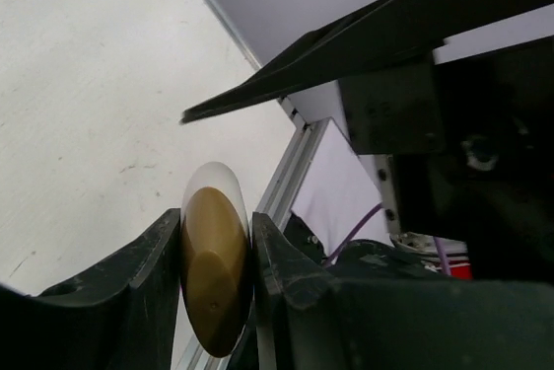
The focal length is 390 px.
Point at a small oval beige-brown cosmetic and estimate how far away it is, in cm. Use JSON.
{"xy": [214, 217], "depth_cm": 11.4}
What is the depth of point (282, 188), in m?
0.486
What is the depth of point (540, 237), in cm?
12.8
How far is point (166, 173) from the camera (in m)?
0.362
